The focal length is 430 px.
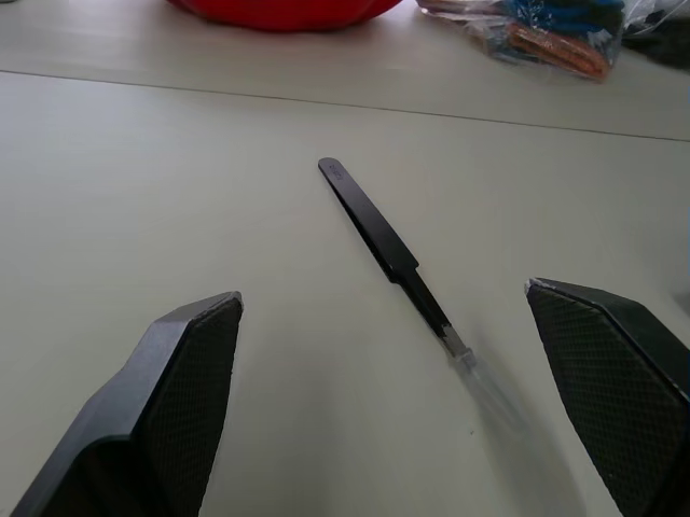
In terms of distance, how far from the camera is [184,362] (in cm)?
6.8

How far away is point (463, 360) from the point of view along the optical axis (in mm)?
116

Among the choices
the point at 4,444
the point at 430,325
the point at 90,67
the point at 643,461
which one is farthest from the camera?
the point at 90,67

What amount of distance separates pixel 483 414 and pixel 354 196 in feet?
0.294

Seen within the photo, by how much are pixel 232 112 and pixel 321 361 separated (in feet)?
0.464

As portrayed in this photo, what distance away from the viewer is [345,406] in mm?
103

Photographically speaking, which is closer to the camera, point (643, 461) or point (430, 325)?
point (643, 461)

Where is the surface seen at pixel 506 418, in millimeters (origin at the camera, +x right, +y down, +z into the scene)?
(40, 41, 106)

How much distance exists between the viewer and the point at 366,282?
133 mm

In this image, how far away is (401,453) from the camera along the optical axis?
97mm

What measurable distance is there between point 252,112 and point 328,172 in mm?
61

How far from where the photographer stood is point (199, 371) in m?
0.073

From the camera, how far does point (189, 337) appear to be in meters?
0.071

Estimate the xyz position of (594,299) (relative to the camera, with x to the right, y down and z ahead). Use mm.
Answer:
(46, 8, 77)

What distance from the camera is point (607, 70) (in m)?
0.304

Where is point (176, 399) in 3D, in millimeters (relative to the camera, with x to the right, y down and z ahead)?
(-26, 22, 64)

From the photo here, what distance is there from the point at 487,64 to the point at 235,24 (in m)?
0.179

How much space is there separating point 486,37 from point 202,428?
1.161 feet

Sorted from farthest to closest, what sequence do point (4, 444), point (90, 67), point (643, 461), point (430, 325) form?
1. point (90, 67)
2. point (430, 325)
3. point (4, 444)
4. point (643, 461)

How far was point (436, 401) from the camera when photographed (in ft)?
0.353

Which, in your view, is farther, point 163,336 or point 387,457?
point 387,457

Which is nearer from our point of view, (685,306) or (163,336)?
(163,336)
